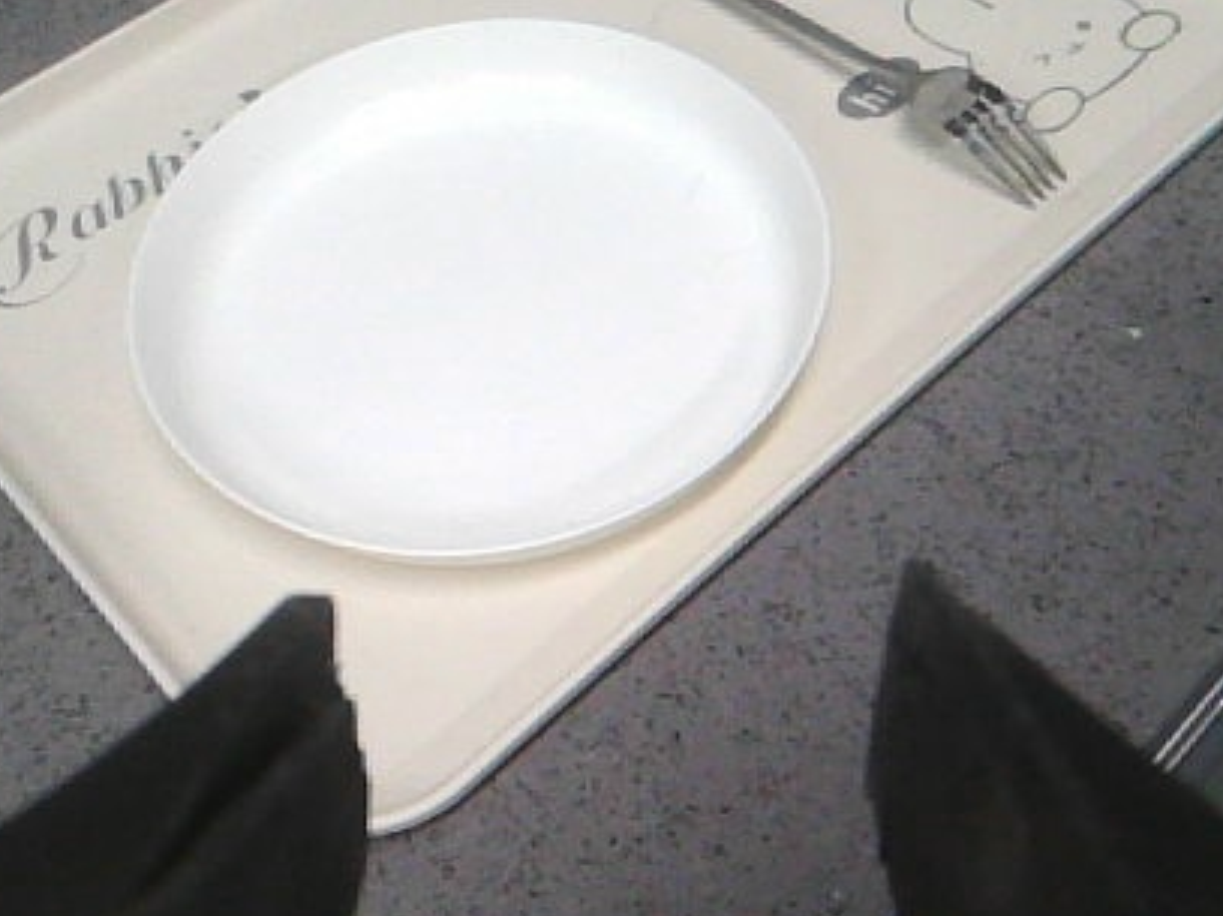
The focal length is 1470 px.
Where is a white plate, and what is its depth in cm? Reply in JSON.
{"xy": [485, 286], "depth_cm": 40.1}
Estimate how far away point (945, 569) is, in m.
0.344
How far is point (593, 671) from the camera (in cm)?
32.9
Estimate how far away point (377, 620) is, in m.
0.344
